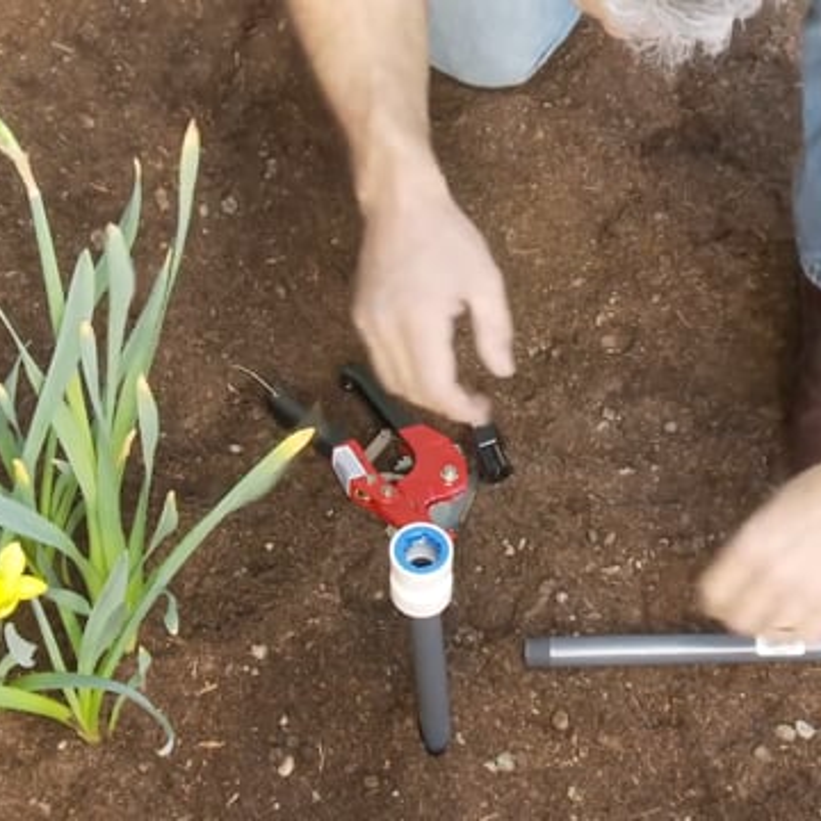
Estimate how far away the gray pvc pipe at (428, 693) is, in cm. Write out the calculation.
Edges: (424, 618), (439, 754)
Physical size ≈ 11.5 cm
Apparent size = sqrt((439 - 424)^2 + (754 - 618)^2) = 137 px
Focal length ≈ 1570 px
Depth = focal length * physical size / apparent size = 1570 * 11.5 / 137 = 131.8 cm
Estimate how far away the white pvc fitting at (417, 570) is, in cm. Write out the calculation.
Edges: (421, 522), (421, 618)
Physical size ≈ 6.7 cm
Apparent size = 618 - 522 = 96 px
Depth = focal length * physical size / apparent size = 1570 * 6.7 / 96 = 109.6 cm
